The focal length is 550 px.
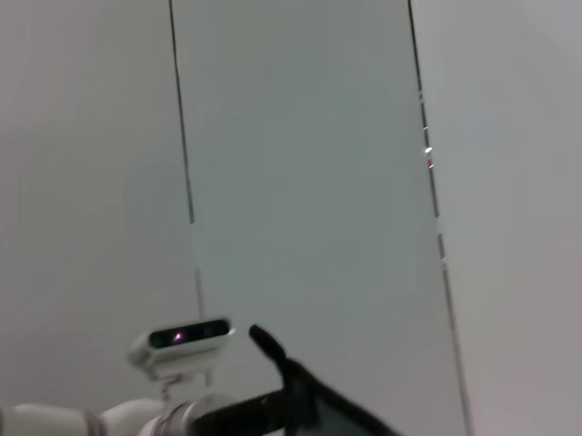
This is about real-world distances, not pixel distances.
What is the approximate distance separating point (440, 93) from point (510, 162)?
0.18 metres

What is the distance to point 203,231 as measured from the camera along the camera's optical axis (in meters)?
0.81

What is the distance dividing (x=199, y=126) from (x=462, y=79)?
406mm

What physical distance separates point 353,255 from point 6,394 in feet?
1.70

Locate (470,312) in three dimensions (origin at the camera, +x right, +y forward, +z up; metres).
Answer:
(0.266, 0.851, -0.143)

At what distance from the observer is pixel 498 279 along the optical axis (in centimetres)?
80.2

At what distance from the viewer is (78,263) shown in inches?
30.08

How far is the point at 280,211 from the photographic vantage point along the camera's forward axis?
84.0cm

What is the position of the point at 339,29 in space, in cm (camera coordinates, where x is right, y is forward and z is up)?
(6.8, 89.3, 30.7)

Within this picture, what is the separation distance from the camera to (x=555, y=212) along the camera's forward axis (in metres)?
0.72

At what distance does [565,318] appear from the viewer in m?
0.71

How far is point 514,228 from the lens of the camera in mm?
773

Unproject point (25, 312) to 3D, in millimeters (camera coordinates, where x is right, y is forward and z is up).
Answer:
(-363, 743, -125)

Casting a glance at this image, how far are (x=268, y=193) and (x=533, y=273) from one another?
38.9 centimetres

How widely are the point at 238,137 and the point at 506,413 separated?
0.56 metres

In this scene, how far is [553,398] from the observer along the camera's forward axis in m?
0.73

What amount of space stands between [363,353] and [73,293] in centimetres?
43.2

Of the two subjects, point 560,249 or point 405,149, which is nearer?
point 560,249

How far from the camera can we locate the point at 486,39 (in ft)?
2.64
